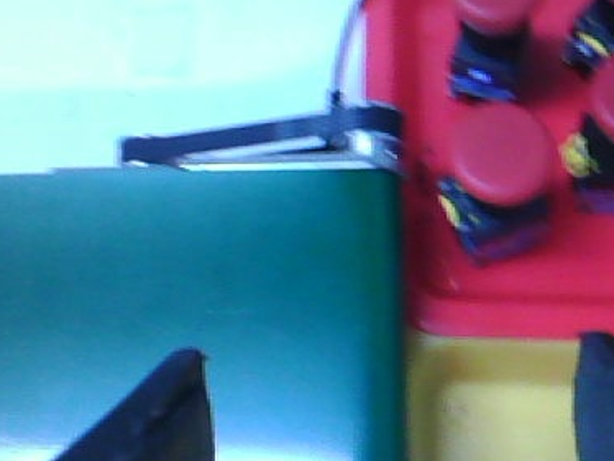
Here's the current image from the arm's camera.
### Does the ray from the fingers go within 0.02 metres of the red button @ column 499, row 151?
no

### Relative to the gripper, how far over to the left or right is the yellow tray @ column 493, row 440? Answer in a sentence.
The sideways correction needed to align the end effector with the yellow tray is 0.039 metres right.

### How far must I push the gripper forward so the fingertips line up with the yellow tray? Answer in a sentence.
Depth-wise, along the approach, the yellow tray lies in front of the fingers by 0.167 metres.

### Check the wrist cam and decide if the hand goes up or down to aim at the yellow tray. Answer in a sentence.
Aiming the end effector at the yellow tray requires, in the camera image, a move down.

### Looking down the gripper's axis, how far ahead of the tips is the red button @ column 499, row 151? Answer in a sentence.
Measured along the approach axis, the fingertips are short of the red button @ column 499, row 151 by 0.170 metres.

